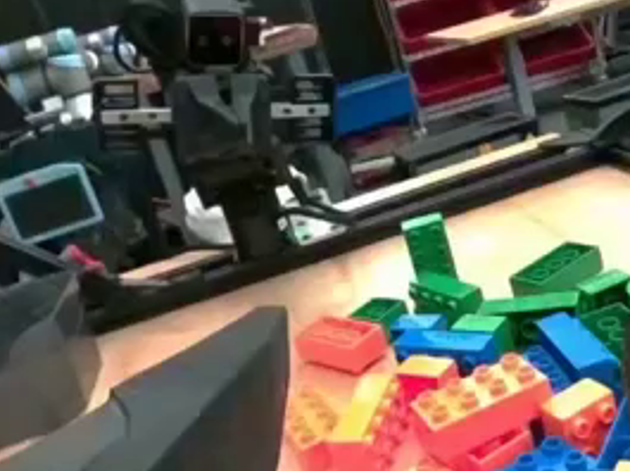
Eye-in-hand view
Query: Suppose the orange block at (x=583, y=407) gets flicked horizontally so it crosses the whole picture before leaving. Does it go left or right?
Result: left
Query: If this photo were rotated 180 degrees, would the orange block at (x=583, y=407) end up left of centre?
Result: yes
